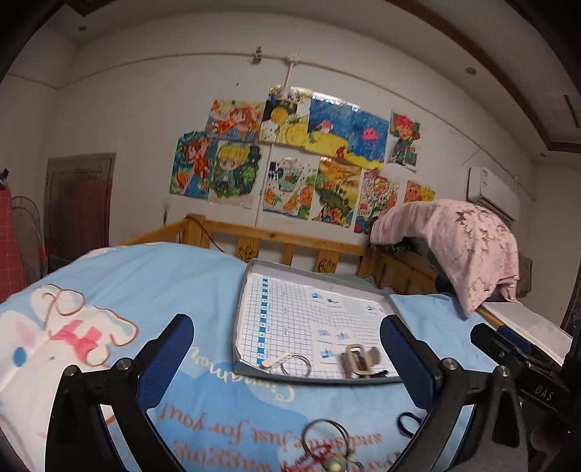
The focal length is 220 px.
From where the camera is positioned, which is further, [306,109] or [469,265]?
[306,109]

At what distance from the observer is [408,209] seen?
0.923m

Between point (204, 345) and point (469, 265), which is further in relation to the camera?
point (469, 265)

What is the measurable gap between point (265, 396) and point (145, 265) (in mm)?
315

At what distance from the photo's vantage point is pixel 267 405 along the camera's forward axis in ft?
0.738

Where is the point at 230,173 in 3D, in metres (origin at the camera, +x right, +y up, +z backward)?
(-0.317, 0.439, -1.157)

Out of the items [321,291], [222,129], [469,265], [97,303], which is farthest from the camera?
[222,129]

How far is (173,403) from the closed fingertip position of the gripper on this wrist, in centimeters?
17.6

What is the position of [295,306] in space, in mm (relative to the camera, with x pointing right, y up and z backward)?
(15, -102, -419)

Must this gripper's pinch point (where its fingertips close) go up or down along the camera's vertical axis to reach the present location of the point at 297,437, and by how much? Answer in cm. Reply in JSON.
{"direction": "down", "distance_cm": 17.6}

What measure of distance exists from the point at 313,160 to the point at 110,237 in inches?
56.02

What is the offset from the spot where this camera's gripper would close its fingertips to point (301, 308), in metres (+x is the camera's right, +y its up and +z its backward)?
(0.027, -0.071, -0.289)

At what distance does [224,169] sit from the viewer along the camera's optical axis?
114.7 cm

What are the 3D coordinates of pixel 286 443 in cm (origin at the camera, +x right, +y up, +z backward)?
(-0.1, -20.8, -17.8)

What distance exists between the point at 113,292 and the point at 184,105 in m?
1.247

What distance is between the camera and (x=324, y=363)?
0.323 meters

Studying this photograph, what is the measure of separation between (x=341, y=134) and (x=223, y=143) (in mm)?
677

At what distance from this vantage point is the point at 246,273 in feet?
1.381

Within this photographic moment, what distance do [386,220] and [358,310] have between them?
0.804 metres

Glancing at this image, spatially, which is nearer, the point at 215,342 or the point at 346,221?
the point at 215,342

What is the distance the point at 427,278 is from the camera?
825 mm

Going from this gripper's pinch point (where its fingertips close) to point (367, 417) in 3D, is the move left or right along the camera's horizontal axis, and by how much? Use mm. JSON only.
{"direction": "right", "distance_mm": 110}

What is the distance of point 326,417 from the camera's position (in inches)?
8.97

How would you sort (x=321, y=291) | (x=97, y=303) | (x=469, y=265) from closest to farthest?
(x=97, y=303) < (x=321, y=291) < (x=469, y=265)

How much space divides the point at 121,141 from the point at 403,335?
5.442 feet

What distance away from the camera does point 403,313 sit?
52.7cm

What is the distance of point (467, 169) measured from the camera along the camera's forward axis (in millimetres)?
1249
